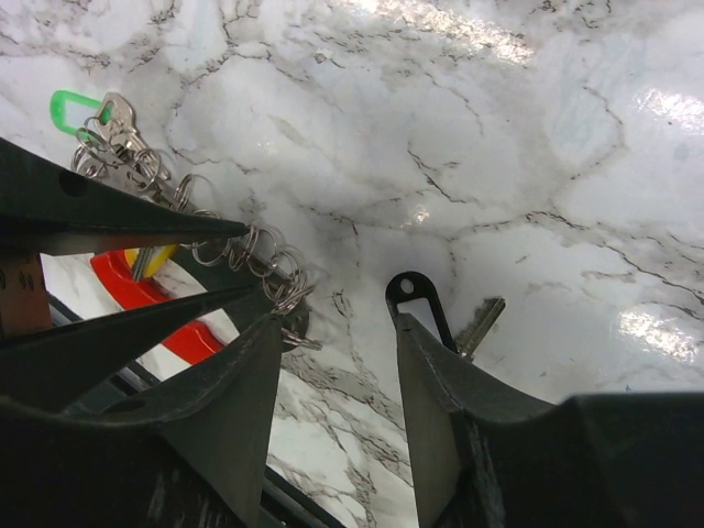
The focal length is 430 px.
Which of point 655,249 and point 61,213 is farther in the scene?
point 655,249

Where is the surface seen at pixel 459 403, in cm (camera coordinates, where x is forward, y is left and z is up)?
(7.4, -1.8, -2.3)

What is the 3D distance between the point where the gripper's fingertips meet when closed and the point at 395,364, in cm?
5.5

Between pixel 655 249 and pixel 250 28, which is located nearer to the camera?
pixel 655 249

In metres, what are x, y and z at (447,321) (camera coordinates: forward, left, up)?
(0.175, -0.037, -0.022)

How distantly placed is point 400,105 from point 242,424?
0.12m

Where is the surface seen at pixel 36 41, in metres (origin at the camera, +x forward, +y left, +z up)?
(0.235, 0.175, 0.124)

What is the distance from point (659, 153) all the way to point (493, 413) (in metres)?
0.11

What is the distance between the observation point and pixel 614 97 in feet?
0.43

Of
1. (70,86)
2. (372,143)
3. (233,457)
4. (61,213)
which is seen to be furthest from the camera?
(70,86)

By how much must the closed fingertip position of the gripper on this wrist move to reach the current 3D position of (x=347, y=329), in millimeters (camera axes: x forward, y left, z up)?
(50, -2, -9)

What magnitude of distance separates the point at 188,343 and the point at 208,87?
135mm

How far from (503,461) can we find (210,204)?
193 millimetres

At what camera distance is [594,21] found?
5.00 inches

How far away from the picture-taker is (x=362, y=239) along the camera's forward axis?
0.596ft

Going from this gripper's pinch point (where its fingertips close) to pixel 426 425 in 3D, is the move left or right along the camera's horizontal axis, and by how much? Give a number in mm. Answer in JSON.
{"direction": "right", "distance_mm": 21}

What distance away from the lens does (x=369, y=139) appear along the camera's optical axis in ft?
0.55

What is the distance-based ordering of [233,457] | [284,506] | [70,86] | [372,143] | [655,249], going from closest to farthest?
1. [233,457]
2. [655,249]
3. [372,143]
4. [70,86]
5. [284,506]

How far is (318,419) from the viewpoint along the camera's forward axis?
0.22m

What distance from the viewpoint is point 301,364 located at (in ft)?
0.71

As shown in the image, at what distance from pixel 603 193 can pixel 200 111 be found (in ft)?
0.56

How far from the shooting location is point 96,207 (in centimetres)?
12.8

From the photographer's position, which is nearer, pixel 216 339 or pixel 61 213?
pixel 61 213

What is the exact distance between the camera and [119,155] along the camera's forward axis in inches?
8.86

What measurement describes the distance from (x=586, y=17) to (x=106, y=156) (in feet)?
0.74

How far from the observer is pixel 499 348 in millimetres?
169

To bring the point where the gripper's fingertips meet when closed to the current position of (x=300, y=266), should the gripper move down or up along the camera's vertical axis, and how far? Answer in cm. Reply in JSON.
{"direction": "up", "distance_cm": 1.9}
